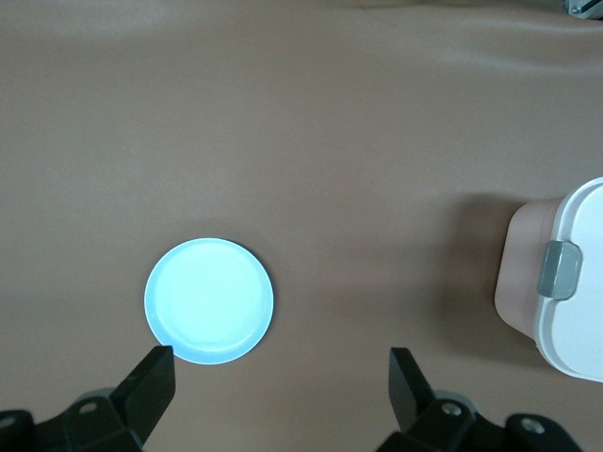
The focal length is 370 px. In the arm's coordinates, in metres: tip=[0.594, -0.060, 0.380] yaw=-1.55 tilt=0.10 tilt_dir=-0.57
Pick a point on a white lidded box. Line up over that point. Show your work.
White lidded box: pixel (566, 282)
Going straight down, the gripper lands at: (283, 271)
Gap right in the image ≈ 0.318 m
Gap up in the image ≈ -0.003 m
Image right, in the arm's axes = (cos(yaw), sin(yaw)) = (cos(-1.55), sin(-1.55)) = (0.021, -1.000)
Image up, in the arm's axes = (-sin(yaw), cos(yaw)) = (1.000, 0.021)
Move = gap right * image right + gap up * image up = 0.318 * (0.021, -1.000) + (-0.003) * (1.000, 0.021) = (0.004, -0.318) m
Goal = tip + move = (0.594, -0.060) + (0.004, -0.318) = (0.598, -0.378) m
Distance to move = sqrt(0.004^2 + (-0.318)^2) = 0.318 m
Lined up already (within 0.02 m)? 0.318 >= 0.02, so no
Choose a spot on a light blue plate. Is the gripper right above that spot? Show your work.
Light blue plate: pixel (209, 299)
Going straight down, the gripper lands at: (283, 271)
Gap right in the image ≈ -0.111 m
Gap up in the image ≈ -0.041 m
Image right, in the arm's axes = (cos(yaw), sin(yaw)) = (cos(-1.55), sin(-1.55)) = (0.021, -1.000)
Image up, in the arm's axes = (-sin(yaw), cos(yaw)) = (1.000, 0.021)
Move = gap right * image right + gap up * image up = -0.111 * (0.021, -1.000) + (-0.041) * (1.000, 0.021) = (-0.043, 0.110) m
Goal = tip + move = (0.594, -0.060) + (-0.043, 0.110) = (0.551, 0.050) m
Distance to move = sqrt((-0.043)^2 + 0.110^2) = 0.118 m
Lined up (within 0.02 m)? 0.118 >= 0.02, so no
